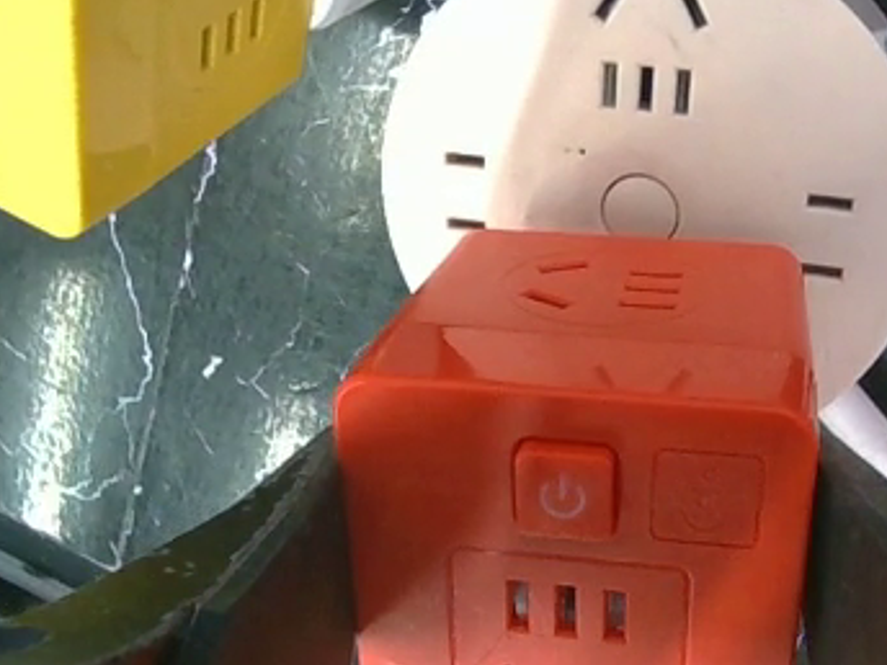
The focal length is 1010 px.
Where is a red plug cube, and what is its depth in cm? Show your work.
Location: (576, 434)
Edges: (346, 491), (807, 517)
Size in pixels = sqrt((807 - 346)**2 + (517 - 491)**2) = 462 px
Actual size ~ 5.5 cm
Depth = focal length * actual size / size in pixels = 1010 * 5.5 / 462 = 12.0 cm
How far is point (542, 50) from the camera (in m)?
0.171
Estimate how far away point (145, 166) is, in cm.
15.3
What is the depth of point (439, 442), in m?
0.119
